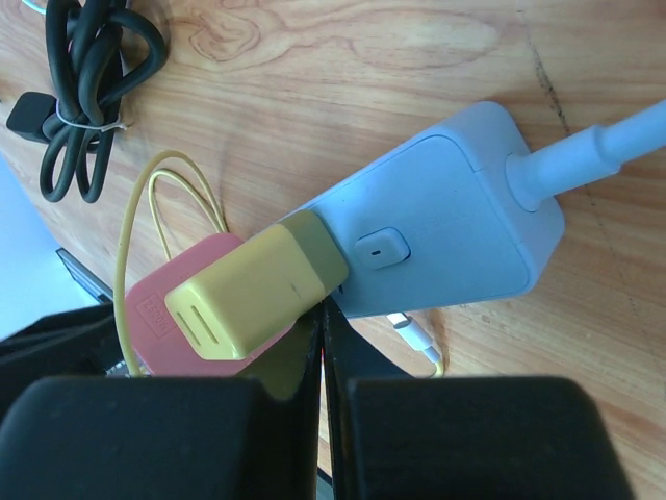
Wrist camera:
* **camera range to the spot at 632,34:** 3.0 in.
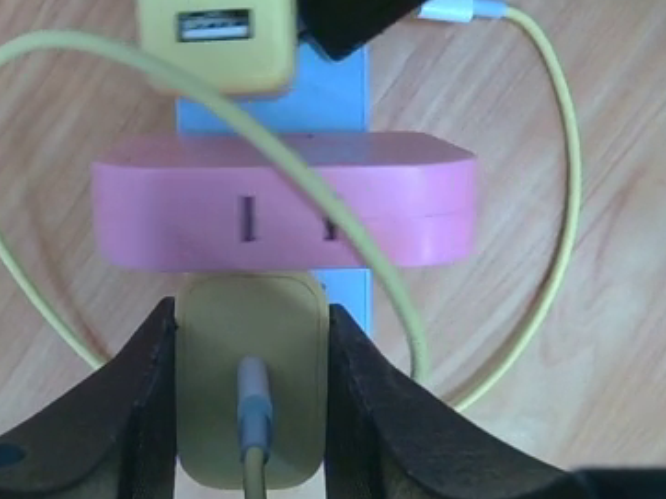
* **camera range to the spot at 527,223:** 7.9 in.
